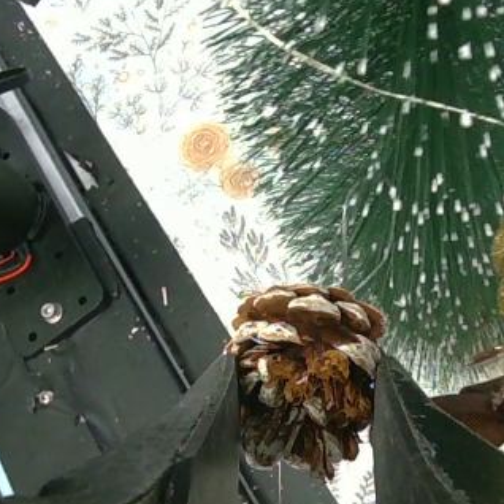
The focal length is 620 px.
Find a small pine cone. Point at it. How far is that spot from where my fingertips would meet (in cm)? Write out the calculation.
Where the fingertips would meet: at (303, 374), depth ~ 14.9 cm
Small pine cone: at (301, 343), depth ~ 13.4 cm
Forward = object depth - fingertip depth = 13.4 - 14.9 = -1.5 cm
Right of the fingertips ~ 0.0 cm
Down from the fingertips ~ -0.9 cm
Straight-line distance = sqrt(forward**2 + right**2 + down**2) = sqrt((-1.5)**2 + 0.0**2 + (-0.9)**2) = 1.7 cm
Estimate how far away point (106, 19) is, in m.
0.487
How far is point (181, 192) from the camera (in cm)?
42.1
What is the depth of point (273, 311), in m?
0.142
